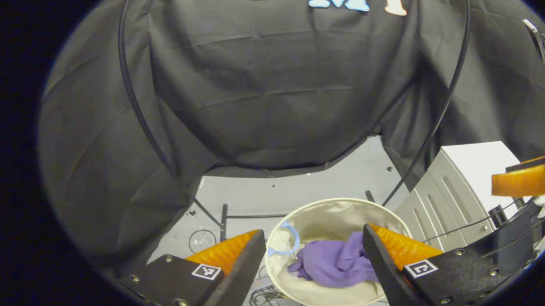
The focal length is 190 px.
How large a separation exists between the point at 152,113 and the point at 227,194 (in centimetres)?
61.3

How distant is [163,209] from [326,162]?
39.63 inches

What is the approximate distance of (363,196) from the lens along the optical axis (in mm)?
902

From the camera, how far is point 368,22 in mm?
662

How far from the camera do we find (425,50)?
2.178ft

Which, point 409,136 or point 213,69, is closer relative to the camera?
point 213,69

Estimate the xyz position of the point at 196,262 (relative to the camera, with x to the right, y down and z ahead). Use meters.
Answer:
(-0.052, 0.078, 0.089)

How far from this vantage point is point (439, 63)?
606 millimetres

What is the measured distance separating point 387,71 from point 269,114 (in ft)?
2.660

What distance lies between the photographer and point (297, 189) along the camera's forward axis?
978 mm

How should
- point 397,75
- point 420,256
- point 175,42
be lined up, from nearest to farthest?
point 420,256, point 175,42, point 397,75

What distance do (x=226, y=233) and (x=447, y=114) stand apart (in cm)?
138.7

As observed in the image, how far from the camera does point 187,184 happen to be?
93.5 cm

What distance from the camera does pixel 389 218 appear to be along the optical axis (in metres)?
0.380

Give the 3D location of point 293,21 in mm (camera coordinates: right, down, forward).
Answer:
(65, -732, 682)

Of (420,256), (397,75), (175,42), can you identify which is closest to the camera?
(420,256)

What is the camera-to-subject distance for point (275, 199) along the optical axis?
938mm

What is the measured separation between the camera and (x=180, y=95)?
847 mm

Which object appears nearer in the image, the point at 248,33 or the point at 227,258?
the point at 227,258

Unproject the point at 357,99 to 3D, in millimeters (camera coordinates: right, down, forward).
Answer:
(494, -363, 967)

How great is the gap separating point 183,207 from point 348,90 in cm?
118.7

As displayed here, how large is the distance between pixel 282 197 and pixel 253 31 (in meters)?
0.965

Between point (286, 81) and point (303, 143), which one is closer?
point (286, 81)
